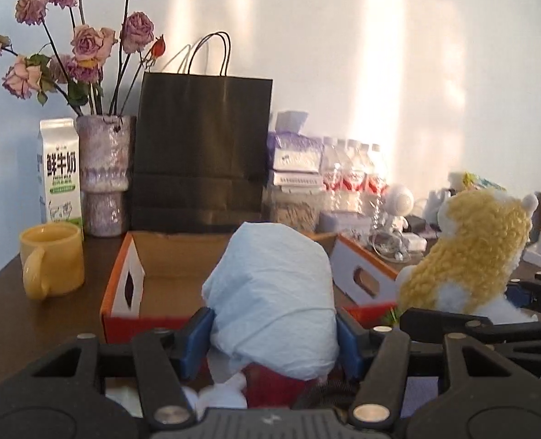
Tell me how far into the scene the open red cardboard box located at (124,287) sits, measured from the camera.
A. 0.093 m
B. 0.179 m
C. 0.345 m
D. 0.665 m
C
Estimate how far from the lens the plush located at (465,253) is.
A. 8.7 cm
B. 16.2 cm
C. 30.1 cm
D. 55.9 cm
B
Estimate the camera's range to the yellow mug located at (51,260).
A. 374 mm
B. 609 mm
A
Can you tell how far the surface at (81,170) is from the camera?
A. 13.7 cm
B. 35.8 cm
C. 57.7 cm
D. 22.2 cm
C
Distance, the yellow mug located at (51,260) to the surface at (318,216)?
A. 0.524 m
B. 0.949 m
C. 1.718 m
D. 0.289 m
A
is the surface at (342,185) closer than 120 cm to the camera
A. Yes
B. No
A
